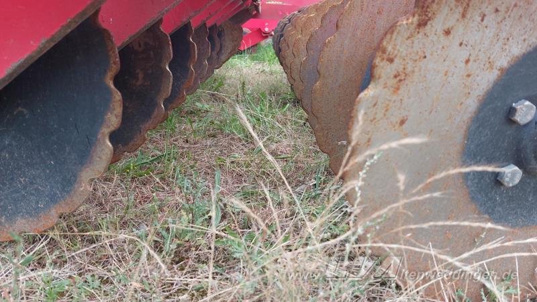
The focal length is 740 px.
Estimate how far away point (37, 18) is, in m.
1.332
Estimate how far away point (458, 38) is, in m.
1.269
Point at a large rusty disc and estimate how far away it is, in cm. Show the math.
Position in the image: (142, 88)
Edges: (117, 160), (161, 19)
Apparent size = √((161 - 117)² + (160 - 19)²) = 148 px
Physical size ≈ 38.0 cm
Distance from the camera = focal length × physical size / apparent size = 740 × 38.0 / 148 = 190.0 cm
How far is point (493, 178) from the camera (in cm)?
136.6
